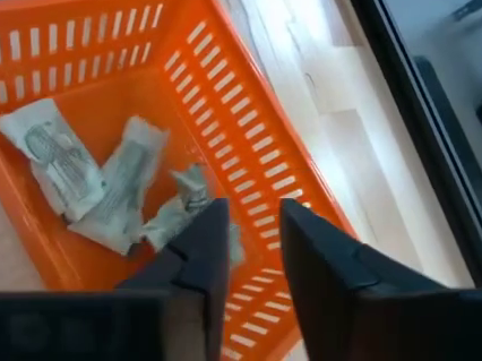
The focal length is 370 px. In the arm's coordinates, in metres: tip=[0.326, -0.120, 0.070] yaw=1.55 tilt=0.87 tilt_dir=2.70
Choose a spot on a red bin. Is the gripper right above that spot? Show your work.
Red bin: pixel (241, 136)
Where the gripper would land: (173, 255)
Offset right in the picture ≈ 0.022 m
Offset up in the picture ≈ 0.055 m
Picture right, in the arm's axes = (cos(yaw), sin(yaw)) = (cos(1.55), sin(1.55)) = (0.021, 1.000)
Picture up, in the arm's axes = (-sin(yaw), cos(yaw)) = (-1.000, 0.021)
Move = offset right * picture right + offset up * picture up = 0.022 * (0.021, 1.000) + 0.055 * (-1.000, 0.021) = (-0.055, 0.023) m
Goal = tip + move = (0.326, -0.120) + (-0.055, 0.023) = (0.271, -0.097) m
Length of the move = sqrt((-0.055)^2 + 0.023^2) = 0.060 m
Lined up (within 0.02 m)? 0.060 >= 0.02, so no
